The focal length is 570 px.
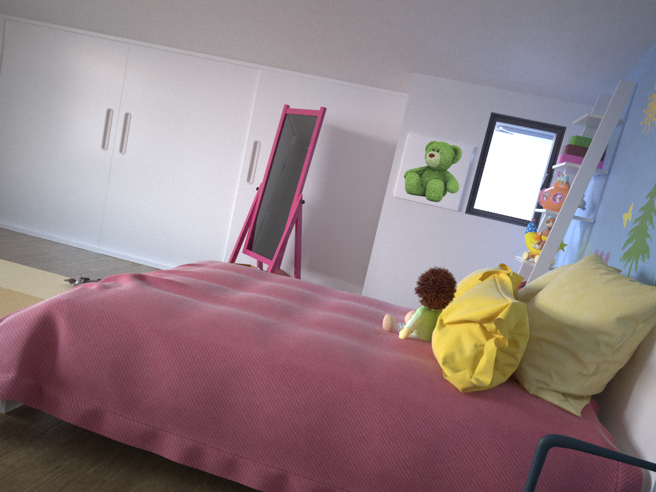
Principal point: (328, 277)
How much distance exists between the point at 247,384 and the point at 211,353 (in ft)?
0.53

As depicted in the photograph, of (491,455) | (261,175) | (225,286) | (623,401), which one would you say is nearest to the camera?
(491,455)

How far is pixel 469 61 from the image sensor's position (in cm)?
350

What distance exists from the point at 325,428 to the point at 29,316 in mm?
1070

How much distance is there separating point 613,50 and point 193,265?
2486 mm

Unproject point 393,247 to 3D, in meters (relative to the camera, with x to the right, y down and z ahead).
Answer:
(0.46, -0.21, 4.00)

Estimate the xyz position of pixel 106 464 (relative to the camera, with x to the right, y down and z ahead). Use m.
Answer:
(-0.70, 0.59, 1.79)

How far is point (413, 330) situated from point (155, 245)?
3.09 meters

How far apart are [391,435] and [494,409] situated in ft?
1.14

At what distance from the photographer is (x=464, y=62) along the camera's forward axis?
139 inches

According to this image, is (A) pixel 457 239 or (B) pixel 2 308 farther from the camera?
(A) pixel 457 239

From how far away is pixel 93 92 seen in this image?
468cm

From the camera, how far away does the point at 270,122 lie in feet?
14.5

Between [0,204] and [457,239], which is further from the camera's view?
[0,204]

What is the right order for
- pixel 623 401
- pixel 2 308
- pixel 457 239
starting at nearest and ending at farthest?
pixel 623 401 → pixel 2 308 → pixel 457 239

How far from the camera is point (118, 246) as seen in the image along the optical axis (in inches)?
189

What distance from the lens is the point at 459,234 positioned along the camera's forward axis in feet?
12.8

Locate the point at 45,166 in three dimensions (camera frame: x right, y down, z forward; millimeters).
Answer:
(-2414, -947, 4841)

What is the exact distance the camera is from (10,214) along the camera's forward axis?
16.3ft

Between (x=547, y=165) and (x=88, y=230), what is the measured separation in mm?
3682

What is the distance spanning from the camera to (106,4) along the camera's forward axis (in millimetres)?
4013

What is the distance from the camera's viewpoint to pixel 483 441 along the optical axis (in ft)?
5.47

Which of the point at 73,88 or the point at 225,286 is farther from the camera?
the point at 73,88
